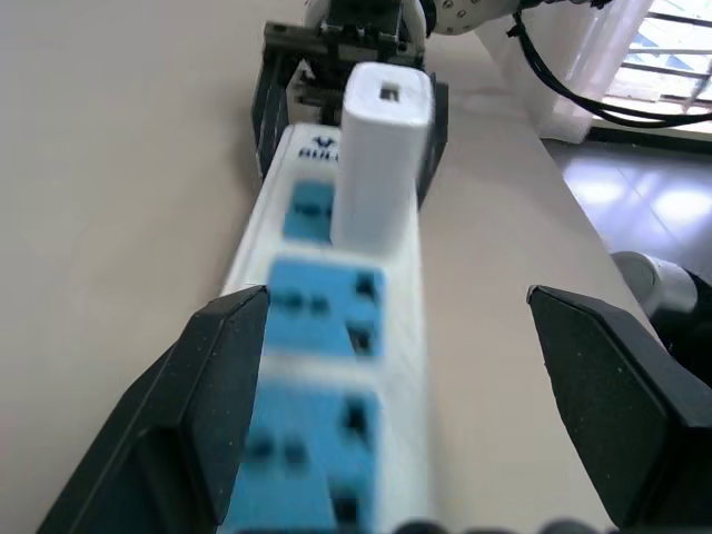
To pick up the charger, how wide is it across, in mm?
22 millimetres
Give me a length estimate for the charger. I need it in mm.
53 millimetres
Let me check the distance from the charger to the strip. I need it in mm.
46 millimetres
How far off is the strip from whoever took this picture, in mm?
120 millimetres
